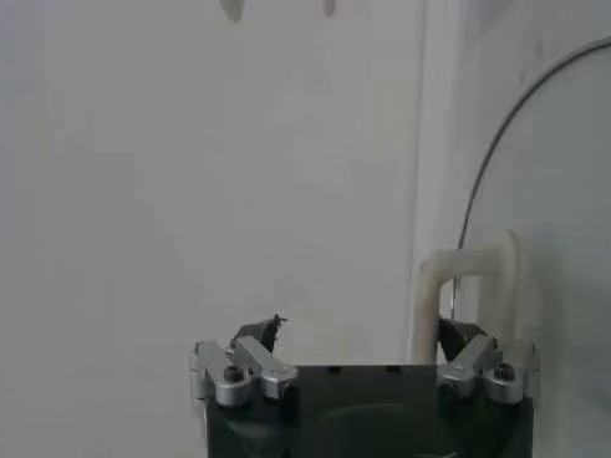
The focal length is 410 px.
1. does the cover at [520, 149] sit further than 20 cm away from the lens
Yes
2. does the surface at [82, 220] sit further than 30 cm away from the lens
Yes
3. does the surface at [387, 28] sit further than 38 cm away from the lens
Yes
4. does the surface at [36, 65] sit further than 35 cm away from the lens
Yes
